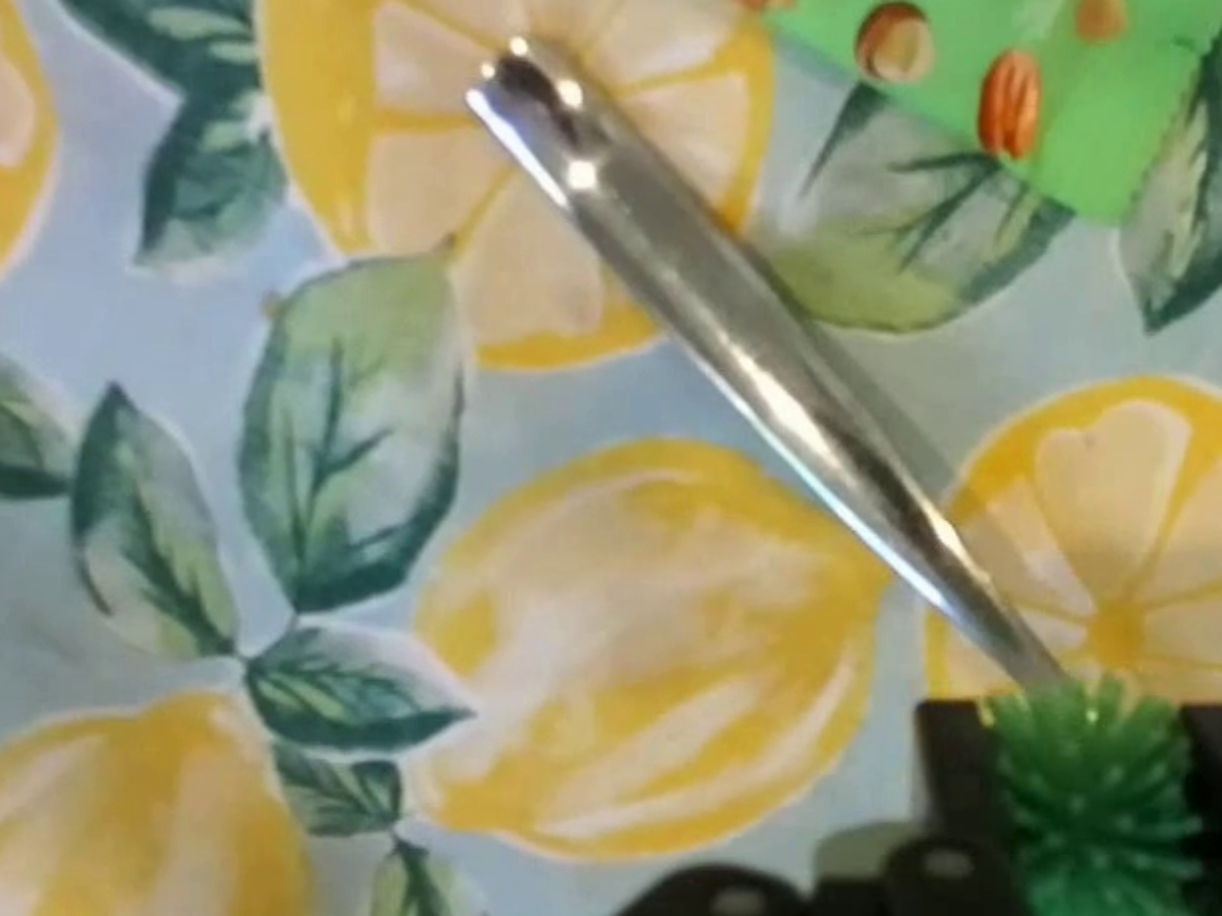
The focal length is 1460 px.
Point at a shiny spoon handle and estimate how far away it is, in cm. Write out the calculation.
Location: (702, 287)
Edge pixels: (736, 406), (816, 335)
Size in the image = sqrt((816 - 736)^2 + (406 - 335)^2) = 107 px
True size: about 1.6 cm
Distance = focal length * true size / size in the image = 1460 * 1.6 / 107 = 21.8 cm
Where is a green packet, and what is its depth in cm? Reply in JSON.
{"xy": [1028, 22], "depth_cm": 20.0}
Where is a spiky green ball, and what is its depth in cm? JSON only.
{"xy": [1089, 738], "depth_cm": 16.3}
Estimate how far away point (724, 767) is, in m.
0.24
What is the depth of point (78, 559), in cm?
23.0
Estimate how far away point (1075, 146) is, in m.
0.21
